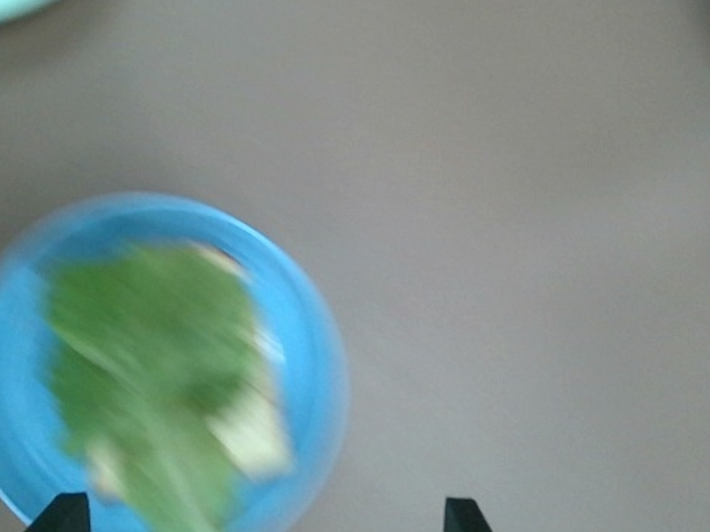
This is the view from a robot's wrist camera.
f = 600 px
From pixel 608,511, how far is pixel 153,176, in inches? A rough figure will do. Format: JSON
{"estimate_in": 14}
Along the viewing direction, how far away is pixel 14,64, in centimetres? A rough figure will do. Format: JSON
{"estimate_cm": 34}
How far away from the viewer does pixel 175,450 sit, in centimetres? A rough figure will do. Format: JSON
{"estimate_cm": 31}
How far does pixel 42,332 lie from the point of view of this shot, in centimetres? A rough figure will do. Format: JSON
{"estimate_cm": 31}
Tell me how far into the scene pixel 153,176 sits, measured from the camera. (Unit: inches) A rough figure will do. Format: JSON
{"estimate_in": 14}
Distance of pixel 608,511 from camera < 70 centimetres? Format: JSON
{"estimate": true}
